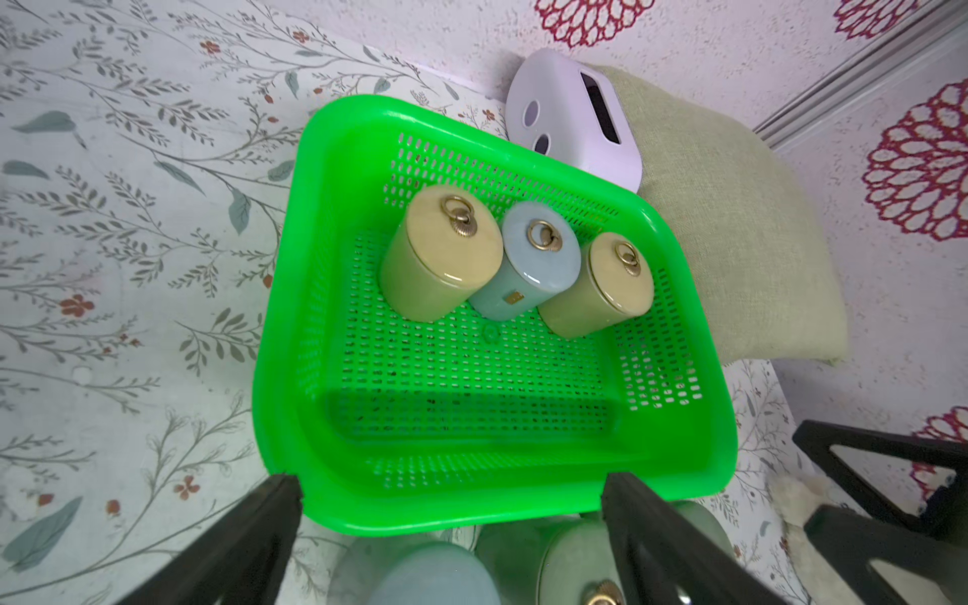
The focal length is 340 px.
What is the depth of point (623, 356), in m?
0.377
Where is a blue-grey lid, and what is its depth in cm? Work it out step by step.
Pixel: (549, 267)
Endpoints: (507, 212), (575, 280)
Span in pixels = √((575 - 507)² + (280 - 212)²) = 96 px
Real span ≈ 7.6 cm
Depth = focal length · real span / span in pixels = 340 · 7.6 / 96 = 26.9 cm
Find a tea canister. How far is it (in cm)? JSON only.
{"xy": [445, 250], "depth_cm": 23.0}
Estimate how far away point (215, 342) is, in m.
0.235
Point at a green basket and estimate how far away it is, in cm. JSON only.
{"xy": [459, 421], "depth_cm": 28.5}
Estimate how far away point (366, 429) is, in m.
0.252
